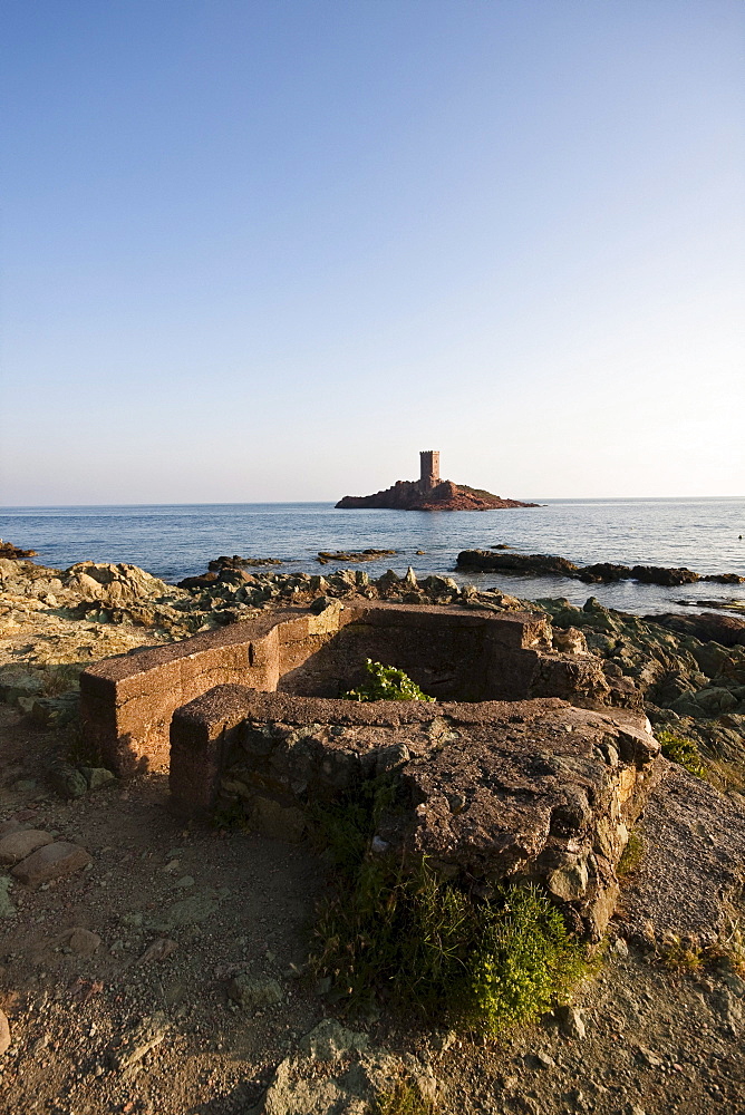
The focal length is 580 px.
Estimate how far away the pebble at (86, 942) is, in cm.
360.4
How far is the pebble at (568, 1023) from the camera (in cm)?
318.6
